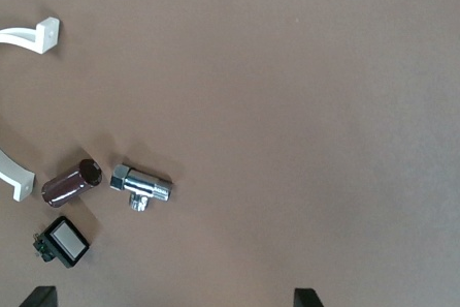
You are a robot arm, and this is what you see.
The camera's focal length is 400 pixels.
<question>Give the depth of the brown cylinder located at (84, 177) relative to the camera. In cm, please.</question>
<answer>38.9 cm, roughly.</answer>
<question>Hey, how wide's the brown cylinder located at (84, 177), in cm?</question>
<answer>My estimate is 2.7 cm.</answer>
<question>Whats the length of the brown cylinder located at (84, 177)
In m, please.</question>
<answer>Roughly 0.067 m at its longest.</answer>
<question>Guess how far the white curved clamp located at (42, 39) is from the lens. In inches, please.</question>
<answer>That's 13.2 in.</answer>
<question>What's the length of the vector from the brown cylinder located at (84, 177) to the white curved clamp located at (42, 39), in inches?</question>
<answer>Around 5.2 in, point to point.</answer>
